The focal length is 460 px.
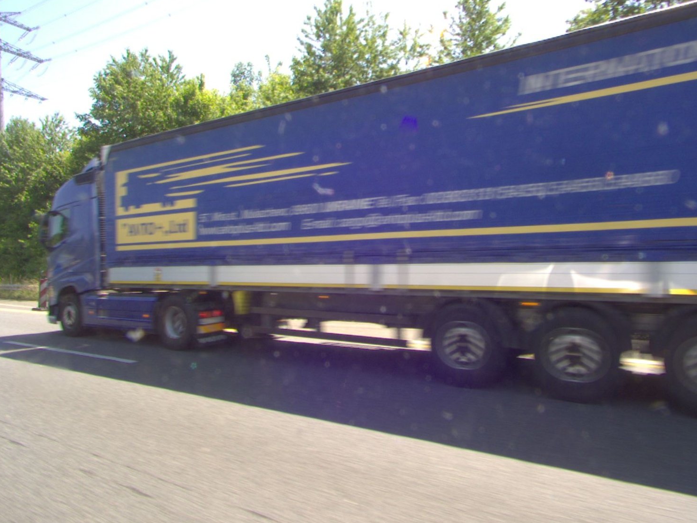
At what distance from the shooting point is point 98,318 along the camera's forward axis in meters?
10.2

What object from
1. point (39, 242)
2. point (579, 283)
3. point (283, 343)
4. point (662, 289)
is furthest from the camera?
point (39, 242)

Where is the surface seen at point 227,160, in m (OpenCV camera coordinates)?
(-2.08, -1.67, 8.09)

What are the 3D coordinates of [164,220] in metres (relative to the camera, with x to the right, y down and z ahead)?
(-3.51, -0.76, 9.04)

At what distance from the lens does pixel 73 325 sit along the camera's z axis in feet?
35.7

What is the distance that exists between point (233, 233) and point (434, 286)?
380 centimetres

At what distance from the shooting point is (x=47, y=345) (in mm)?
9506

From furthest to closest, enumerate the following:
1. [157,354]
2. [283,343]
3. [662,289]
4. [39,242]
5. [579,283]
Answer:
[39,242]
[283,343]
[157,354]
[579,283]
[662,289]

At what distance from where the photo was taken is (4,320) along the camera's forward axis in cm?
1434

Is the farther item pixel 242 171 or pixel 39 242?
pixel 39 242

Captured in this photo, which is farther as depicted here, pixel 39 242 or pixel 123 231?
pixel 39 242

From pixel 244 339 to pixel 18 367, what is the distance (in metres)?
3.48

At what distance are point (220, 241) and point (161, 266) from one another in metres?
1.70

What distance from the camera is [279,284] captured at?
7.39 metres

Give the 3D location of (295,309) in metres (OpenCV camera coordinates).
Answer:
(-0.89, 0.78, 7.93)

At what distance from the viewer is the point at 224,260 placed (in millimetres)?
8109

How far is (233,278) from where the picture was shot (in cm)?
800

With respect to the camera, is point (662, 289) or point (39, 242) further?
point (39, 242)

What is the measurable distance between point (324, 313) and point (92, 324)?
18.9 ft

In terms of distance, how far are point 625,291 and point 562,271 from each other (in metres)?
0.77

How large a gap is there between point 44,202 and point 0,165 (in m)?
12.0

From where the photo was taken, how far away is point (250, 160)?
7.77 metres

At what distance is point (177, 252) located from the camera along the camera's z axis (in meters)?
8.81
